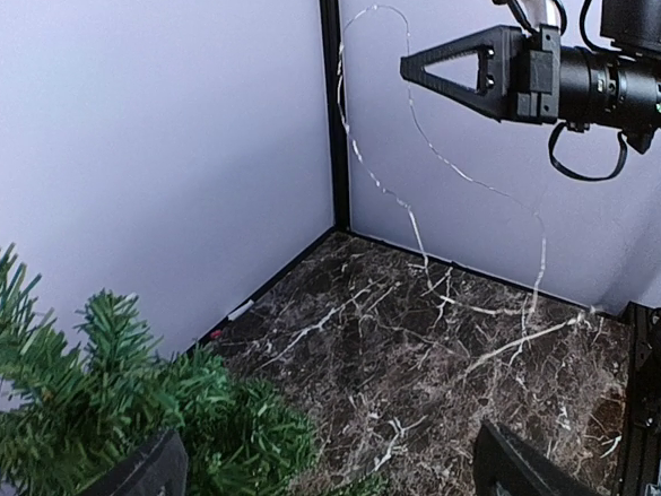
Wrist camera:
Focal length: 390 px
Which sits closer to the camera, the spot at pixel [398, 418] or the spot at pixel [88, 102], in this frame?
the spot at pixel [88, 102]

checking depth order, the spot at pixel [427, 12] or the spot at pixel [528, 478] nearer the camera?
the spot at pixel [528, 478]

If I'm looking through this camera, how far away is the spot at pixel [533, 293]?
716 millimeters

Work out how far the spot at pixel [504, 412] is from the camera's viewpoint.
508 millimeters

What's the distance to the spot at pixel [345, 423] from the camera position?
525 millimeters

